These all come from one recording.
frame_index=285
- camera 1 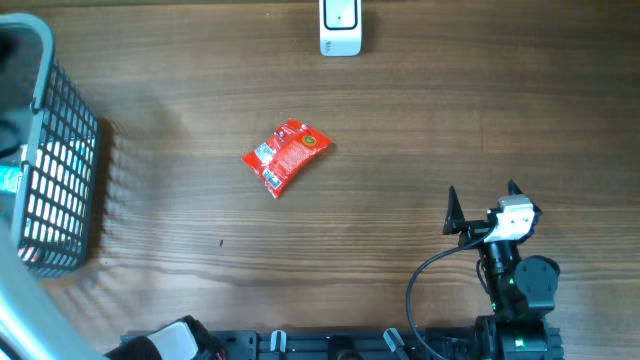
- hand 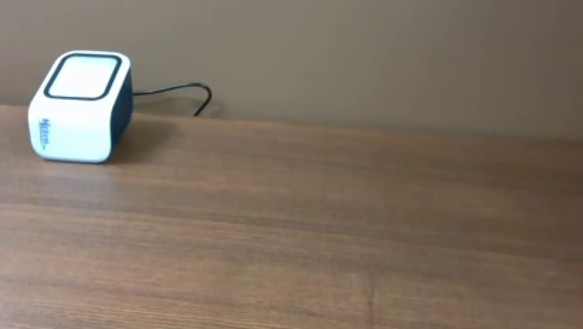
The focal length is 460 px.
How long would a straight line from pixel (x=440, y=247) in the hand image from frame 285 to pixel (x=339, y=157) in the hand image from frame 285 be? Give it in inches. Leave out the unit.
6.7
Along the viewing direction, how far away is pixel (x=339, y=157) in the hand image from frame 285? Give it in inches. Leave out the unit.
21.0
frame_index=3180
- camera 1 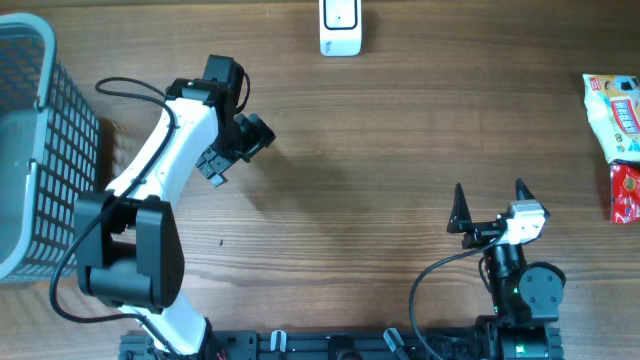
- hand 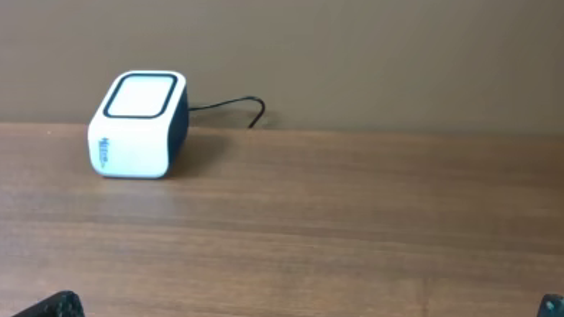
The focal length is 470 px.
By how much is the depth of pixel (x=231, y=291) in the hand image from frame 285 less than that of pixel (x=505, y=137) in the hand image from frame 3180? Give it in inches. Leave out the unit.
11.3
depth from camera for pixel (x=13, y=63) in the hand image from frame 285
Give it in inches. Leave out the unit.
23.4
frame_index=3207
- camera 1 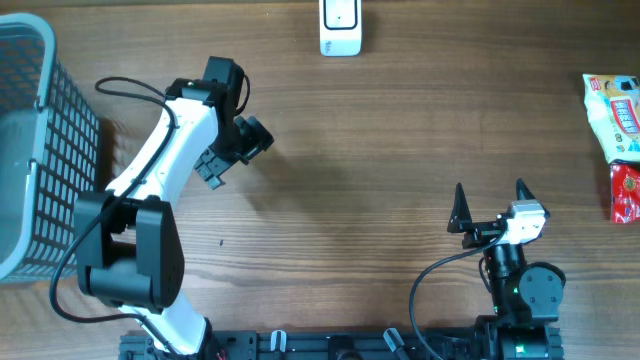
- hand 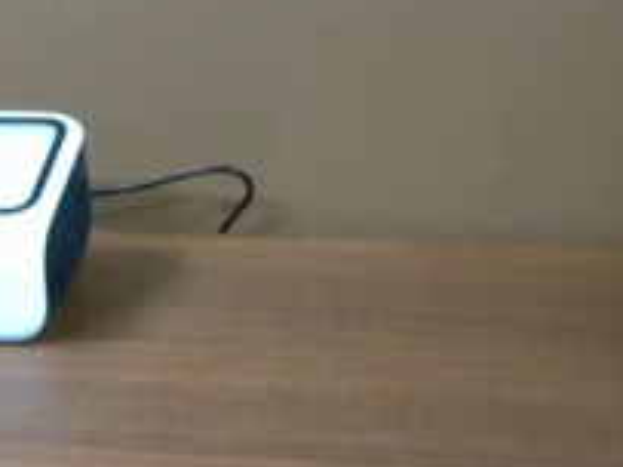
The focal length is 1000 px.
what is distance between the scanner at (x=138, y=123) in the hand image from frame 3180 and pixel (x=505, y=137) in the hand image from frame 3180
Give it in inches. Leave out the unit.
18.6
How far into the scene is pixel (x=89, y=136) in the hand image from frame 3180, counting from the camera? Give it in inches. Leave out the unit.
20.3
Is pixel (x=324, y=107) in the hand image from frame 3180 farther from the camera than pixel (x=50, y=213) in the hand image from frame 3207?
yes
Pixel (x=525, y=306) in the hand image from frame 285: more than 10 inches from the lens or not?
yes
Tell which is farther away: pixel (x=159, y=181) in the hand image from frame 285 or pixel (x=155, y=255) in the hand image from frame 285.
pixel (x=159, y=181) in the hand image from frame 285
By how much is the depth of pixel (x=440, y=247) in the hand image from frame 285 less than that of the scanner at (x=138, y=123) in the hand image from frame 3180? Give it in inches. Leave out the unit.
4.3
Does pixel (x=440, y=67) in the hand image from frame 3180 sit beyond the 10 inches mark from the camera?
yes
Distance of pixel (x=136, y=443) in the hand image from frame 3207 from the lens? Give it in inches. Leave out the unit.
17.3
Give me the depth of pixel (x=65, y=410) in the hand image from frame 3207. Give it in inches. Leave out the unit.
18.4
